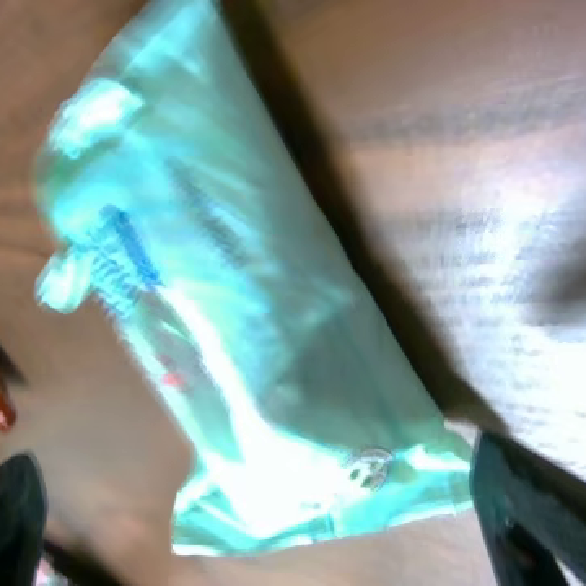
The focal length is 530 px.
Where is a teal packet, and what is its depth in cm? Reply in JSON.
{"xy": [201, 244], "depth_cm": 10.5}
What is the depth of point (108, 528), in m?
0.431
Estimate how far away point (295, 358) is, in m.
0.110
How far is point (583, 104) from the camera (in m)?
0.079
